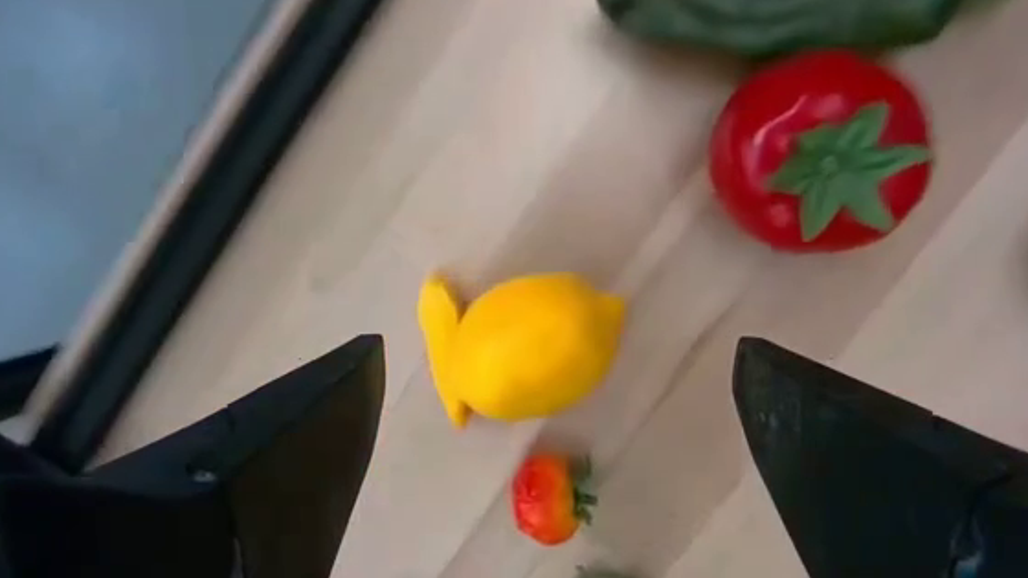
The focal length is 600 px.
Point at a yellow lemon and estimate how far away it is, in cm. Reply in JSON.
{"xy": [520, 351], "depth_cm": 21.0}
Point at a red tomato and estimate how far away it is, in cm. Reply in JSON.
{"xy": [823, 114], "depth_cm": 18.4}
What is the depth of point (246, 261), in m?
0.263
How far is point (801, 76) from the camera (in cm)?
19.3
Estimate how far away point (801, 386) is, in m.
0.083
